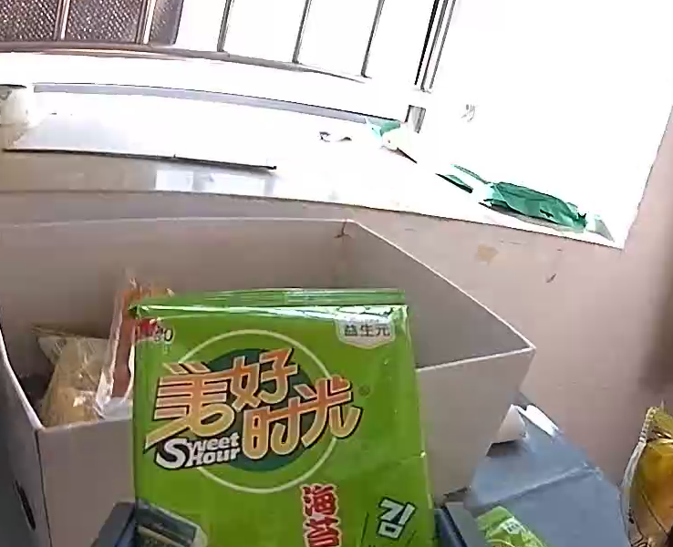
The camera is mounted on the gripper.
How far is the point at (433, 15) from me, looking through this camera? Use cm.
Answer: I'd estimate 102.2 cm.
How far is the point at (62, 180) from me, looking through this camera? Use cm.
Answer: I'd estimate 42.3 cm.
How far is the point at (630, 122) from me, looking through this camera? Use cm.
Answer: I'd estimate 73.4 cm.
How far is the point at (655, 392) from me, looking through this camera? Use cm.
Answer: I'd estimate 101.8 cm.
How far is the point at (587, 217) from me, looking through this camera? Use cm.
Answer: I'd estimate 79.6 cm.
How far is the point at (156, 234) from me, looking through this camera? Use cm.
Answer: I'd estimate 37.5 cm.
